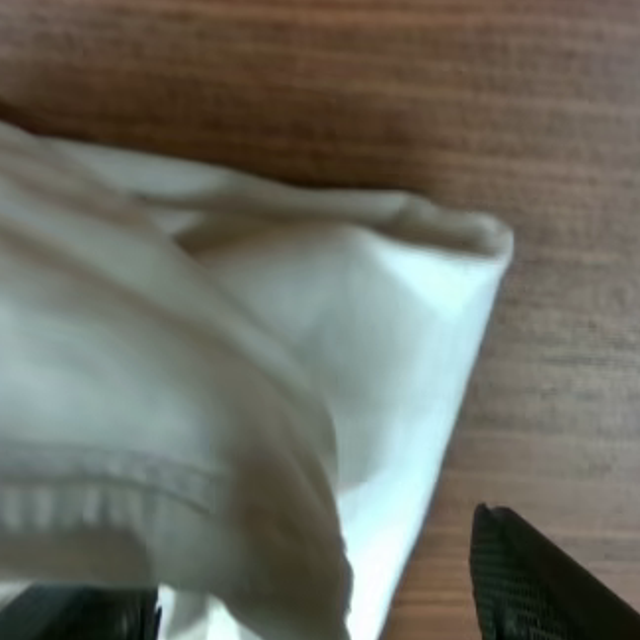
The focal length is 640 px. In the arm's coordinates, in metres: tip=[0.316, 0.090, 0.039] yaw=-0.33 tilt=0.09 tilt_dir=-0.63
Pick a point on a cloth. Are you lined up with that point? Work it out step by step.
Cloth: at (87, 362)
Spot straight below the gripper: (313, 384)
Gap right in the image: about -0.040 m
Gap up in the image: about 0.012 m
Image right, in the arm's axes = (cos(yaw), sin(yaw)) = (cos(-0.33), sin(-0.33)) = (0.946, -0.324)
Image up, in the arm's axes = (-sin(yaw), cos(yaw)) = (0.324, 0.946)
Move = gap right * image right + gap up * image up = -0.040 * (0.946, -0.324) + 0.012 * (0.324, 0.946) = (-0.034, 0.024) m
New position = tip + move = (0.316, 0.090) + (-0.034, 0.024) = (0.282, 0.114) m
Length of the move = sqrt((-0.034)^2 + 0.024^2) = 0.042 m
Lined up (within 0.02 m)? 0.042 >= 0.02, so no
